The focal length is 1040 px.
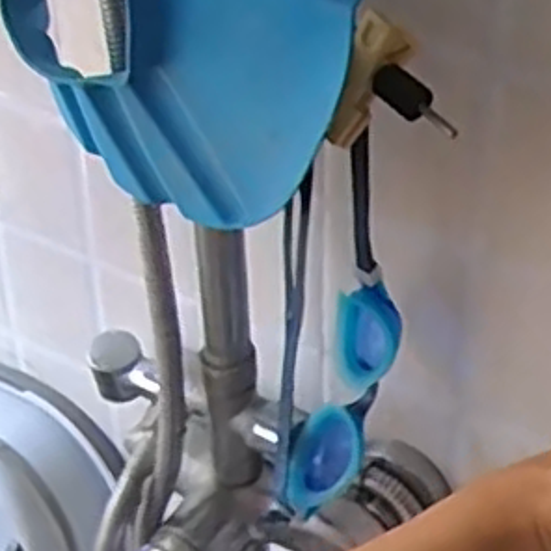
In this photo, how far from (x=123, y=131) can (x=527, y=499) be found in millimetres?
230

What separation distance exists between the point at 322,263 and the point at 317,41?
21.4 cm

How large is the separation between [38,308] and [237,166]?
1.145 feet

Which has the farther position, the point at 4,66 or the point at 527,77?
the point at 4,66

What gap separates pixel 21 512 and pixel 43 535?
23 millimetres

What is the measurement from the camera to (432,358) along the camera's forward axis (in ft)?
1.782

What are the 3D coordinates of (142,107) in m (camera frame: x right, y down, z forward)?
(-0.056, -0.071, 0.439)

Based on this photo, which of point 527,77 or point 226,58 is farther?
point 527,77

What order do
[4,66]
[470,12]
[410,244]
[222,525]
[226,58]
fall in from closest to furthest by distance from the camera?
1. [226,58]
2. [470,12]
3. [410,244]
4. [222,525]
5. [4,66]

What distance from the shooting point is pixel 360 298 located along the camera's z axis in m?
0.512

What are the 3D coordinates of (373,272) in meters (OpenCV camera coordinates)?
(0.047, -0.002, 0.492)

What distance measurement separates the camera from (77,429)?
0.768 m

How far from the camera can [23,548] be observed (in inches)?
30.79

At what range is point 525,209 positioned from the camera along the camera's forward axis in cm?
47.7

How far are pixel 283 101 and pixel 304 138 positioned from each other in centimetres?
1.7

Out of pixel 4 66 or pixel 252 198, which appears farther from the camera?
pixel 4 66

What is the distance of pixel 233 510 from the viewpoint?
0.580 meters

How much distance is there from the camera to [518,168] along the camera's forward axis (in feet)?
1.543

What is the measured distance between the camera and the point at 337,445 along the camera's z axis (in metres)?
0.542

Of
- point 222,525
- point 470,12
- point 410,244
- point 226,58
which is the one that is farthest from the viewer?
point 222,525

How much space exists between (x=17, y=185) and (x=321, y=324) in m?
0.392

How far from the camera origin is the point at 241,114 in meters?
0.407

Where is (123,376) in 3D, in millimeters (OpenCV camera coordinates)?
(-90, 60, 639)
